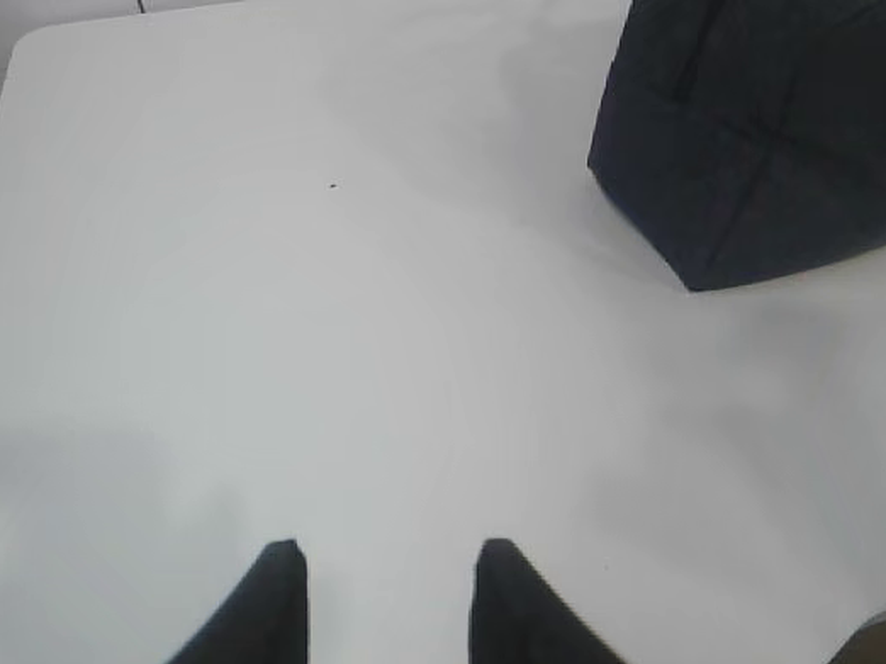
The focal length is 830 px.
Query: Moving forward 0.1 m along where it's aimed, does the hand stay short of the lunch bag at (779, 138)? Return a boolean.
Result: True
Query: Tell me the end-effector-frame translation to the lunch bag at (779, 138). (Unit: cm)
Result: right by 18.0 / up by 3.8 / forward by 29.4
